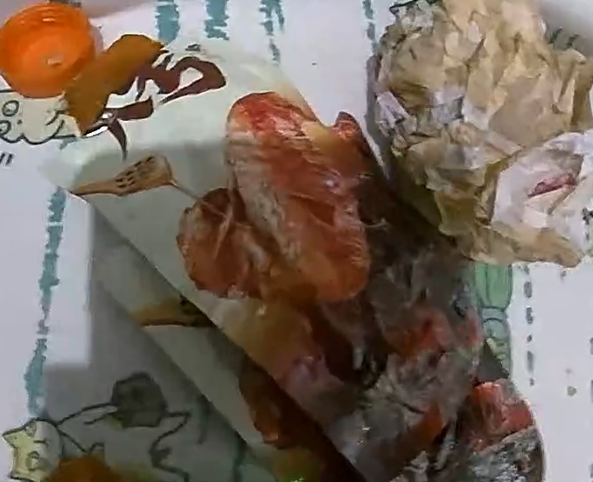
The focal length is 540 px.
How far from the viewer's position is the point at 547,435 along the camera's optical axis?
0.139 m

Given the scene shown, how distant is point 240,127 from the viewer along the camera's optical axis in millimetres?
124

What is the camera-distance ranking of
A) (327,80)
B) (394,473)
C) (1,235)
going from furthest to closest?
(327,80), (1,235), (394,473)

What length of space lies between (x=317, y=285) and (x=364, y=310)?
0.011 meters

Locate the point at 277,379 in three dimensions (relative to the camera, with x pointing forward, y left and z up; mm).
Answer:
(107, 4, -28)

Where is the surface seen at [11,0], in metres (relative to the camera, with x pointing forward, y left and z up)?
(0.138, 0.079, 0.080)

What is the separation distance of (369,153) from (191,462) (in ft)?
0.282

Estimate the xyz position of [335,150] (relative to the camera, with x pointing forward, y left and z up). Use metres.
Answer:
(0.122, -0.009, 0.021)

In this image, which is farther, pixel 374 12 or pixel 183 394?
pixel 374 12

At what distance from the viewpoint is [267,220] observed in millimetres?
116

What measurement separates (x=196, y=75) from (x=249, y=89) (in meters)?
0.015

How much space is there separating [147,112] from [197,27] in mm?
48

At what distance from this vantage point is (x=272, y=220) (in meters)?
0.116

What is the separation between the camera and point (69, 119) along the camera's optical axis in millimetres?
145

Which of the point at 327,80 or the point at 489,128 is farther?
the point at 327,80

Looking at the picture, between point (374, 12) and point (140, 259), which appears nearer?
point (140, 259)

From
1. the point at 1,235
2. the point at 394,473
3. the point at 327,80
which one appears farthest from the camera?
the point at 327,80

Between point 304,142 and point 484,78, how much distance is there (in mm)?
44

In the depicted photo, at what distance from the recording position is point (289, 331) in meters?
0.110

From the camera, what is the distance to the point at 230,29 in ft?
0.535

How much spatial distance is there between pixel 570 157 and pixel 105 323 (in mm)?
119

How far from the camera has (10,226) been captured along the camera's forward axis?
13.1cm

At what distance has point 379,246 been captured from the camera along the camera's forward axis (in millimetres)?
117
